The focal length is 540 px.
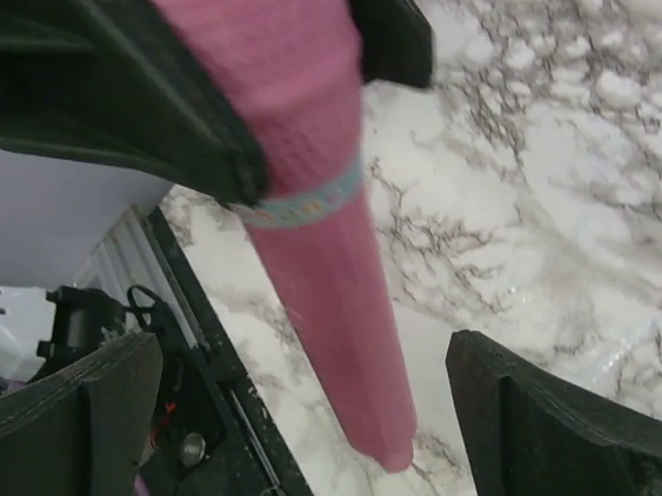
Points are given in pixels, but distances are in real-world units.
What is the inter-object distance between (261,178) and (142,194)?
69.1cm

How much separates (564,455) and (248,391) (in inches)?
16.74

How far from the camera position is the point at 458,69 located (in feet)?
1.615

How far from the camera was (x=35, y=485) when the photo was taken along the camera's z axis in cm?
8.3

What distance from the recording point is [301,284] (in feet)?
0.475

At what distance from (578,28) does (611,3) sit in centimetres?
2.8

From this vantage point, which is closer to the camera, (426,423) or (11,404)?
(11,404)

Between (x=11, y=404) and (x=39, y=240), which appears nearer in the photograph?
(x=11, y=404)

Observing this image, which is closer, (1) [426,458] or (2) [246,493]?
(1) [426,458]

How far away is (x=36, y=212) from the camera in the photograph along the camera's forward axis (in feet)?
2.232

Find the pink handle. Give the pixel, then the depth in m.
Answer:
(342, 298), 0.148 m

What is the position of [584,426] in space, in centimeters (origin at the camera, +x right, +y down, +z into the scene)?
(3.7, 2.6, 7.8)

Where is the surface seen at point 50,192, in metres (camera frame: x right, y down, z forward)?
(-0.352, -0.070, 0.675)

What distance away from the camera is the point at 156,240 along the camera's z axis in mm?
669

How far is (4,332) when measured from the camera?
1.292 feet

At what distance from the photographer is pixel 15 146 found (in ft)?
0.400

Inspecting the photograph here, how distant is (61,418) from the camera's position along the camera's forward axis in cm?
9.2

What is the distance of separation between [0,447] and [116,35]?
66 millimetres
